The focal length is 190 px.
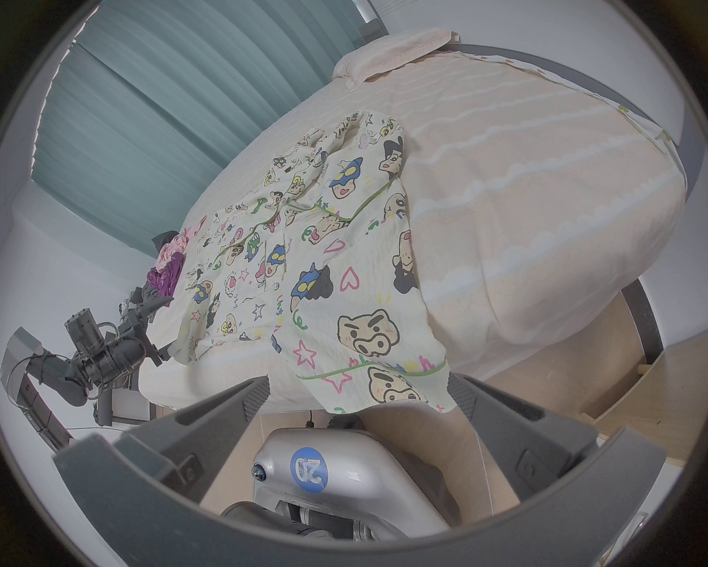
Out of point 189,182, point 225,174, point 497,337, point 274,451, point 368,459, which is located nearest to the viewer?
point 497,337

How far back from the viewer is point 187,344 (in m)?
0.288

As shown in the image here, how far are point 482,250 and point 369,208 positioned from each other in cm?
11.5

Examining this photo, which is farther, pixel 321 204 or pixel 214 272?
pixel 214 272

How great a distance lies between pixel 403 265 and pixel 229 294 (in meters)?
0.280

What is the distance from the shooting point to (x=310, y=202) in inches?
10.41

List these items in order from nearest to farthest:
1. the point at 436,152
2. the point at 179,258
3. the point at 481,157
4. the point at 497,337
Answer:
the point at 497,337, the point at 481,157, the point at 436,152, the point at 179,258

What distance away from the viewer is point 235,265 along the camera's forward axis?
0.308 meters

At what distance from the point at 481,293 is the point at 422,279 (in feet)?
0.153

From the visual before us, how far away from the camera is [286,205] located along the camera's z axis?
0.904ft

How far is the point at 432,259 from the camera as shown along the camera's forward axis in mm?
149

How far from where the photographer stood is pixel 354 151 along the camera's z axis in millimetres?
257

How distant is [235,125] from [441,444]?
210.1cm

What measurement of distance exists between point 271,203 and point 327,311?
0.859ft

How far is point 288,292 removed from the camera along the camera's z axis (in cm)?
20.4

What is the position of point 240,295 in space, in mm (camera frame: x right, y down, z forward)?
(-170, 17, 262)

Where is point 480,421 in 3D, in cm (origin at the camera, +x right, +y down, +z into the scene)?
(5.3, 5.7, 5.9)

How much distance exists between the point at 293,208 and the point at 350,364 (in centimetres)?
22.1

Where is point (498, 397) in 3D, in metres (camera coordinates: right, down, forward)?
(0.056, 0.043, 0.056)

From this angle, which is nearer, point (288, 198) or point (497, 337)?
point (497, 337)

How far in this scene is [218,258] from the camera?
339mm

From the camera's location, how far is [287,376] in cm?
18.4

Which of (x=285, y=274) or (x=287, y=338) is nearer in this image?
(x=287, y=338)
